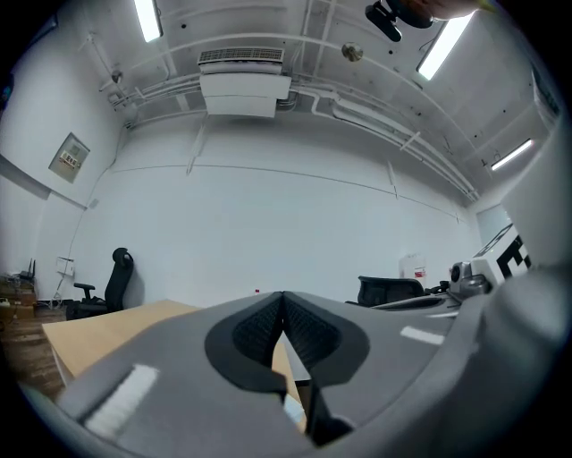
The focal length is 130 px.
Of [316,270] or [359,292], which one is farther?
[316,270]

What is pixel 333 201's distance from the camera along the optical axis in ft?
4.598

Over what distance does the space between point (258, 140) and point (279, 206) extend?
95.6cm

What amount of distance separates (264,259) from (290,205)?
57.6cm

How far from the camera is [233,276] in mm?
1051

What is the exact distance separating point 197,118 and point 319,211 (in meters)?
2.301

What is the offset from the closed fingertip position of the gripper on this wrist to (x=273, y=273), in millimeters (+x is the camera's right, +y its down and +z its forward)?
(-110, 341, 996)

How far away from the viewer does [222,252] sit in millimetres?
1091

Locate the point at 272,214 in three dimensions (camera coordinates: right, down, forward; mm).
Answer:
(-121, -119, 1254)

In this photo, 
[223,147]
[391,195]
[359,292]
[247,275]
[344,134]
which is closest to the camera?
[359,292]

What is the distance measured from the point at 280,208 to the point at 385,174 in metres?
1.778

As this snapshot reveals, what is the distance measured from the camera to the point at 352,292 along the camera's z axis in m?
1.150

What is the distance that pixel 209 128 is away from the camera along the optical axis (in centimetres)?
149.8

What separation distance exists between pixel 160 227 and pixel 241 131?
1529 mm

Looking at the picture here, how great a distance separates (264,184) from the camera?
1.336m

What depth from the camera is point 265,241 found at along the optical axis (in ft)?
3.850

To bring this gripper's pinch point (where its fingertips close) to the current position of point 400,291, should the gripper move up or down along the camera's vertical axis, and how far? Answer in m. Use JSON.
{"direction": "down", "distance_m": 0.222}

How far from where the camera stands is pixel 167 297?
2.951 feet

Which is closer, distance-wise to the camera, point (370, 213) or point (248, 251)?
point (248, 251)

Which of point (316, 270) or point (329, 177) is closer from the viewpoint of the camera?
point (316, 270)

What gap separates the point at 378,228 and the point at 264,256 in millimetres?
1325

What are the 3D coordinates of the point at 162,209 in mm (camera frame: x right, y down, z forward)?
(-1258, -176, 1096)

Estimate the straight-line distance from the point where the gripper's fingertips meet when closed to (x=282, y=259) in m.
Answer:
1.066

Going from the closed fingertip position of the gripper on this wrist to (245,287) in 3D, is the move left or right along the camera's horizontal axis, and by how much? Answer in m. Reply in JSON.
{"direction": "left", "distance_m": 0.337}

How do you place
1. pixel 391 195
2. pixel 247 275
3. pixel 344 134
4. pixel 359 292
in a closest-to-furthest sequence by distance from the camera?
pixel 359 292
pixel 247 275
pixel 391 195
pixel 344 134

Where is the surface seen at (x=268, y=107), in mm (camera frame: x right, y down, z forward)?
(-200, -1453, 1321)

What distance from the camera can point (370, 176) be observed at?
1636mm
